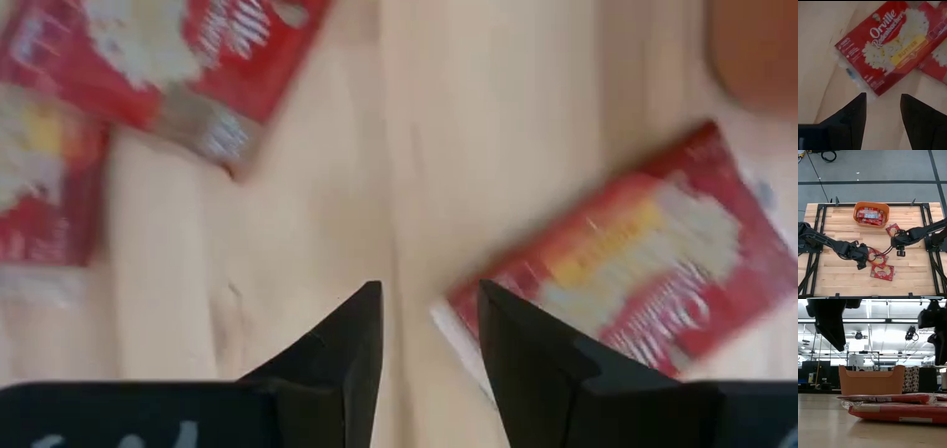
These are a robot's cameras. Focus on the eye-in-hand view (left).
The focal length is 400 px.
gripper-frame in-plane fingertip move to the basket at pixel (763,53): right: 0.152 metres, up: 0.066 metres
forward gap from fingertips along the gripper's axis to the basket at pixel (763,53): 0.098 metres
